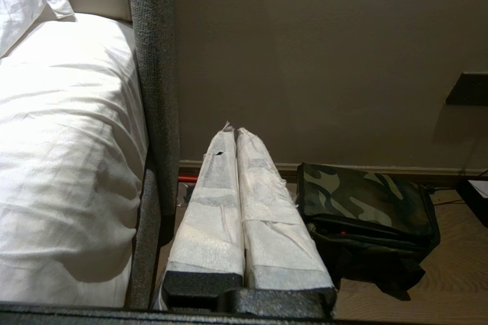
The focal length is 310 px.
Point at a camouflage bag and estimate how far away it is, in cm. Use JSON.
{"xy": [367, 210], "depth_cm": 74.9}
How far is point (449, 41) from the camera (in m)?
0.738
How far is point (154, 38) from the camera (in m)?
0.486
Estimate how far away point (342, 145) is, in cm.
95.8
